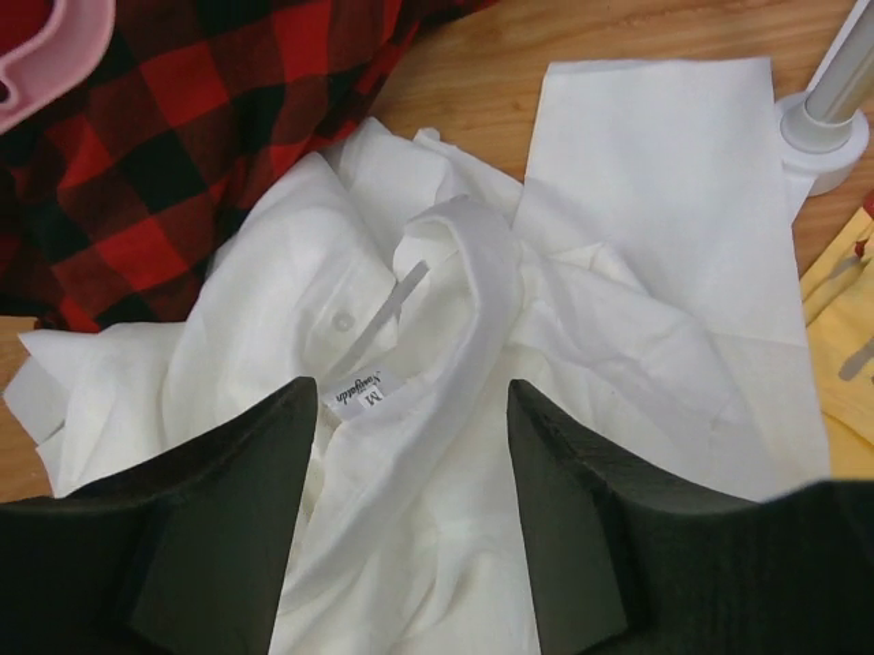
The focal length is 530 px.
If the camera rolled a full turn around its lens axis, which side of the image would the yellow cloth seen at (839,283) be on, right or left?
Right.
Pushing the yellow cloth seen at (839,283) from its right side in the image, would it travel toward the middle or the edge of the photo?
The middle.
